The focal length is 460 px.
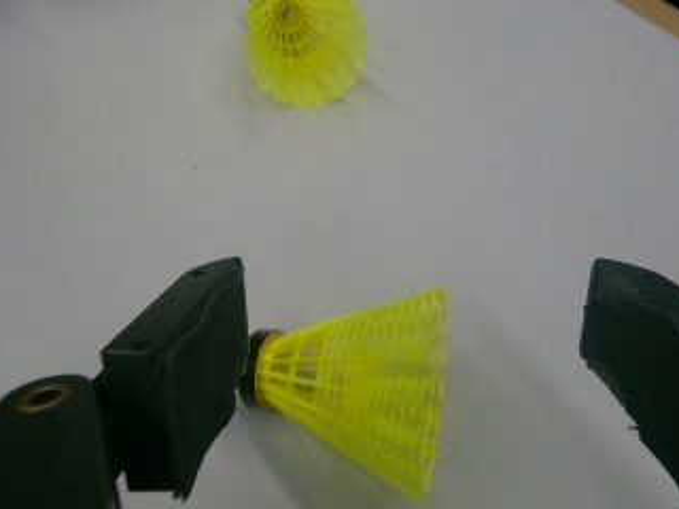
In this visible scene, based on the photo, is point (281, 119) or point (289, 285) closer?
point (289, 285)

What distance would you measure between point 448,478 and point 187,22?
0.30m

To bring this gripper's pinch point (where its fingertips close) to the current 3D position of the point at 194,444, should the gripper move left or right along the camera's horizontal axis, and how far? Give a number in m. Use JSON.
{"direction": "left", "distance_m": 0.040}

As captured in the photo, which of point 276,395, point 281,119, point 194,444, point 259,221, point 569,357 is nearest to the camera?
point 194,444

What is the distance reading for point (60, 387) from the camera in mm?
67

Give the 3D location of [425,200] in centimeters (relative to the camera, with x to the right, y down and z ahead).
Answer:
(4.3, -2.7, 22.8)

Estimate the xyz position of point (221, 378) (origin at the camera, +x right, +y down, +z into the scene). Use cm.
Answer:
(-2.1, 2.2, 8.4)

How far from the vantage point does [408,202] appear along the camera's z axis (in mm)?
226

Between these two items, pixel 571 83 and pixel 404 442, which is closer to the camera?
pixel 404 442

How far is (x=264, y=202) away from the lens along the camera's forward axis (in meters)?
0.22

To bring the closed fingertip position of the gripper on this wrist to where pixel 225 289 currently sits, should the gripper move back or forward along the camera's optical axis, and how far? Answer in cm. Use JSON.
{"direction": "back", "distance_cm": 2.4}

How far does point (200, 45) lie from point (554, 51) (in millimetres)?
240

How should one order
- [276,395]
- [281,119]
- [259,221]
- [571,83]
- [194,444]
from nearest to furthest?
[194,444]
[276,395]
[259,221]
[281,119]
[571,83]

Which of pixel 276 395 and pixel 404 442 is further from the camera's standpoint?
pixel 276 395

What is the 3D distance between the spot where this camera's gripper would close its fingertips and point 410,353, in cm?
1.9

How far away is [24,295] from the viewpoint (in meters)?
0.19

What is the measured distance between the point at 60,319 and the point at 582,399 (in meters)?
0.20

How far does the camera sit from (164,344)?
0.222 ft

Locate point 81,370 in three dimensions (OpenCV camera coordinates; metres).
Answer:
(-0.092, 0.042, 0.172)

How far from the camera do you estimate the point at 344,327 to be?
0.449 ft

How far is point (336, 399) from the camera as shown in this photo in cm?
12.8

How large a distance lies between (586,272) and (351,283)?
0.11 metres

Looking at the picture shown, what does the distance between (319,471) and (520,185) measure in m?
0.17

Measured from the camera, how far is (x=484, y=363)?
181 millimetres

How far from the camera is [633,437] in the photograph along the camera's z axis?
16.7 centimetres

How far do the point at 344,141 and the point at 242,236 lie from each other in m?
0.08

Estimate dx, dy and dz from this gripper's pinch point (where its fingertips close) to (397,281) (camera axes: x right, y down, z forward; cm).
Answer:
(0.8, 0.3, 8.9)
